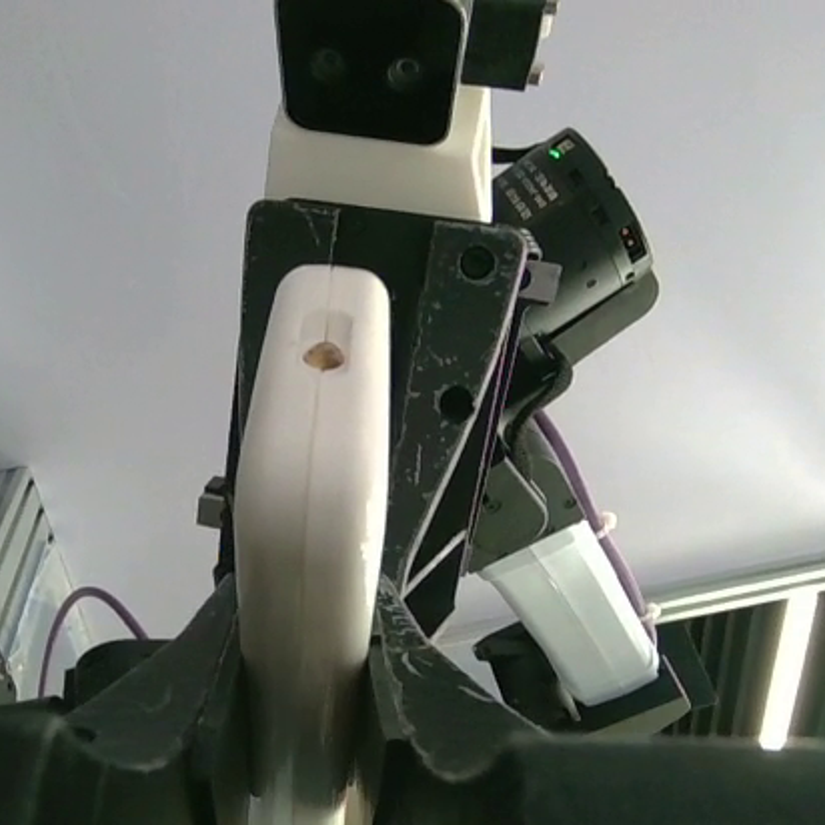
1. Where does the remote control at (313, 463) sit laterally compared with the fingertips?
2 millimeters right.
